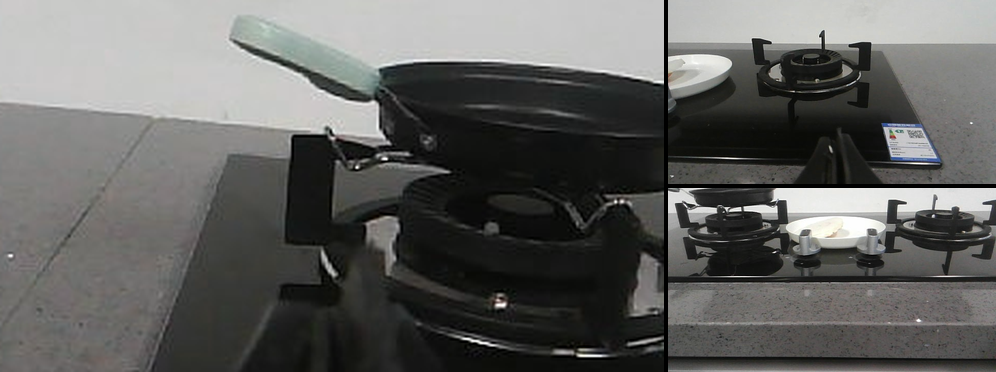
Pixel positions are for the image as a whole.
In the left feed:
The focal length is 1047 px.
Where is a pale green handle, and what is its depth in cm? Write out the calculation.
Location: (303, 56)
Opposite edges: (232, 23), (378, 92)
Apparent size = √((378 - 232)² + (92 - 23)²) = 161 px
Actual size ≈ 6.8 cm
Depth = focal length · actual size / apparent size = 1047 · 6.8 / 161 = 44.2 cm
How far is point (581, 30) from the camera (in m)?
0.735
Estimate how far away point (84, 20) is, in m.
0.725
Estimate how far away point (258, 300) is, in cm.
43.6
